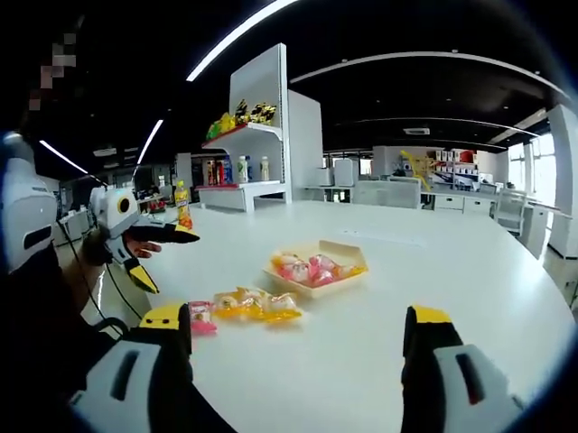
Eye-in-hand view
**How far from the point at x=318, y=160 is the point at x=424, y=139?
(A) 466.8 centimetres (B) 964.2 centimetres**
(A) 466.8 centimetres

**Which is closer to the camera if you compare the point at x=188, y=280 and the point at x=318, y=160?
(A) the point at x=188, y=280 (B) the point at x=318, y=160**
(A) the point at x=188, y=280

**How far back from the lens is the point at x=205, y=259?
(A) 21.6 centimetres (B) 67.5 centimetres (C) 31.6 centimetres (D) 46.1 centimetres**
(D) 46.1 centimetres

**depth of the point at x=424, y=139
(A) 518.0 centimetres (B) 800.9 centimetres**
(A) 518.0 centimetres

